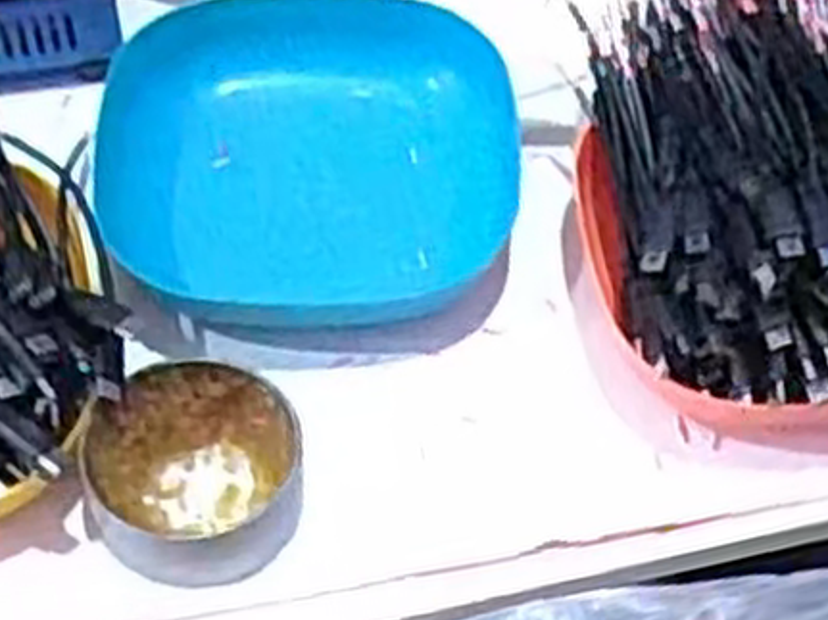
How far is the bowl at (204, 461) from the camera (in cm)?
44.7
